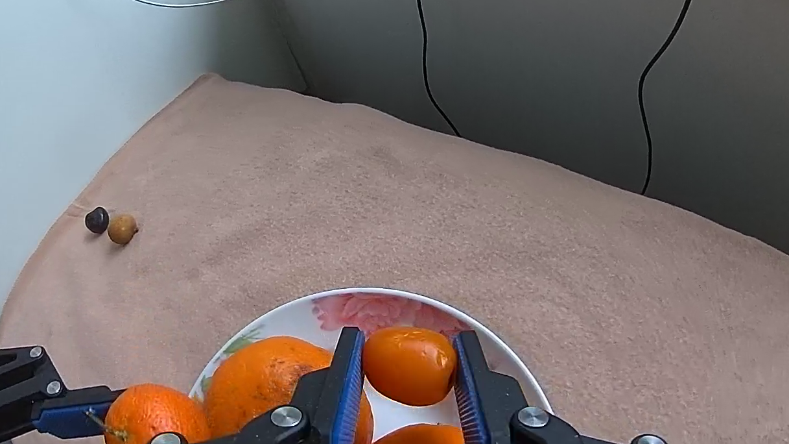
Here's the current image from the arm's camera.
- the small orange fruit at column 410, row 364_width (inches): 1.0
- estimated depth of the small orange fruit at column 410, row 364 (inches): 4.0
